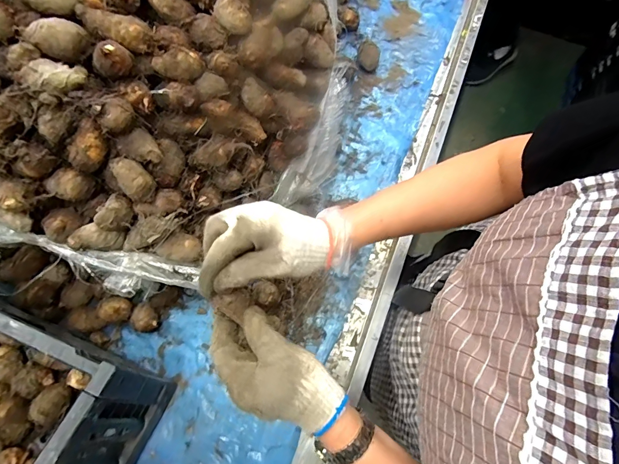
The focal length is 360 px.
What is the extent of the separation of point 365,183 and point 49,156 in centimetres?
43.5

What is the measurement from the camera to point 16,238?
15.99 inches

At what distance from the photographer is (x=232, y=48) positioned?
44.2cm

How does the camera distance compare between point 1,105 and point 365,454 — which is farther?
point 1,105

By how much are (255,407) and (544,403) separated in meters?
0.23

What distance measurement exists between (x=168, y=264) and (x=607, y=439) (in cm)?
44.1

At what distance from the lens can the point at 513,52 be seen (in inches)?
56.01

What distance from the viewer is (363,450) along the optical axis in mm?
323

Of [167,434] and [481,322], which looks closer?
[481,322]

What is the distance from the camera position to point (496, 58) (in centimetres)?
143.7

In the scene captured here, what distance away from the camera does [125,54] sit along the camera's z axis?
382 millimetres

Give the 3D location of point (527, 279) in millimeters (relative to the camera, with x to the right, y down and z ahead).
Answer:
(147, 32, 235)

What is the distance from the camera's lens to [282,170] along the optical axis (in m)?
0.54

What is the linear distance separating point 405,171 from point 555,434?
487 millimetres

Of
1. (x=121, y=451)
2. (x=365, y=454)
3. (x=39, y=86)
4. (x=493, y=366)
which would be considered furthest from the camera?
(x=121, y=451)

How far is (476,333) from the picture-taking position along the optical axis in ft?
0.88

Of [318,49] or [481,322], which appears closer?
[481,322]

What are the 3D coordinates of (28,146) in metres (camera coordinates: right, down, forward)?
(-0.295, -0.090, 0.386)

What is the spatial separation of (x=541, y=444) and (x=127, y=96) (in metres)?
0.47

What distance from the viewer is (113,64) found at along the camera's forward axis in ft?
1.24

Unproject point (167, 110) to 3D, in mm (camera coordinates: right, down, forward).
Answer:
(-173, -148, 442)

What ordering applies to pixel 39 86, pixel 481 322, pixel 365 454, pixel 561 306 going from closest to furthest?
pixel 561 306 < pixel 481 322 < pixel 365 454 < pixel 39 86

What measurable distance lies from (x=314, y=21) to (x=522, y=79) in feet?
4.56
